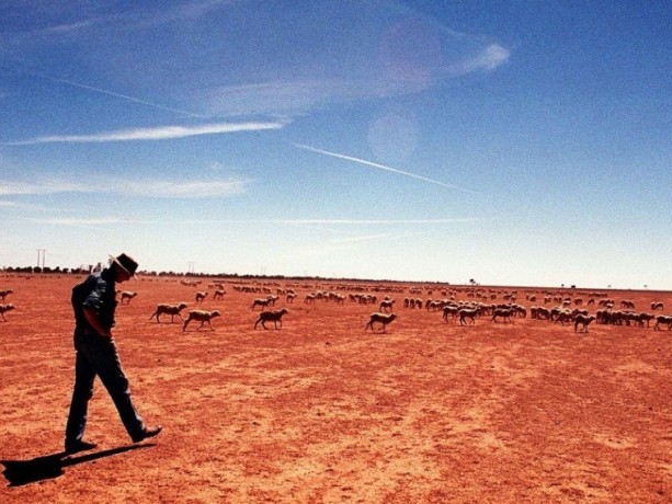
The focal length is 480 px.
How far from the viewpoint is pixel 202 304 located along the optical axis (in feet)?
136

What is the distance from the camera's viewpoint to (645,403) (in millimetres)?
10725

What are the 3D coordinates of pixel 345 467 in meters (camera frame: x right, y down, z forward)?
(0.14, 2.99, 6.69)

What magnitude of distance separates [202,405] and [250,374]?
3.43 meters

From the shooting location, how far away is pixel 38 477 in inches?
240

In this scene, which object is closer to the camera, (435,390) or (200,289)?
(435,390)

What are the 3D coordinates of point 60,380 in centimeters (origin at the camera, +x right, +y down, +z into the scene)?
(-647, 305, 1174)

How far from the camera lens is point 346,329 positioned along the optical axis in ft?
83.1

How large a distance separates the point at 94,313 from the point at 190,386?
575 centimetres

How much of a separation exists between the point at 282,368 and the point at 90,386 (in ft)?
25.1

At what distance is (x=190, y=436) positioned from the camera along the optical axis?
7824mm

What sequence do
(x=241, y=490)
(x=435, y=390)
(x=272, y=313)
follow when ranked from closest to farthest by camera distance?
1. (x=241, y=490)
2. (x=435, y=390)
3. (x=272, y=313)

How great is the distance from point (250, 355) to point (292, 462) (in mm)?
9741

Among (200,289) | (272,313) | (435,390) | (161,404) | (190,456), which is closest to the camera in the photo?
(190,456)

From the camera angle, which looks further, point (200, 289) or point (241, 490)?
point (200, 289)

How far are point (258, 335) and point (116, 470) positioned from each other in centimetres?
1535

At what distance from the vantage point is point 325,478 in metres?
6.28

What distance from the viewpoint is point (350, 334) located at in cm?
2297

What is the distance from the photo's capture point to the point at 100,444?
289 inches

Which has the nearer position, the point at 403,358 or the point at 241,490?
the point at 241,490

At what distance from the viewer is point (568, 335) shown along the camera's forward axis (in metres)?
24.8

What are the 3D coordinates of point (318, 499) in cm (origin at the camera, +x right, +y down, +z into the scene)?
(-20, 289, 565)

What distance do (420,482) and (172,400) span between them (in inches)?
237
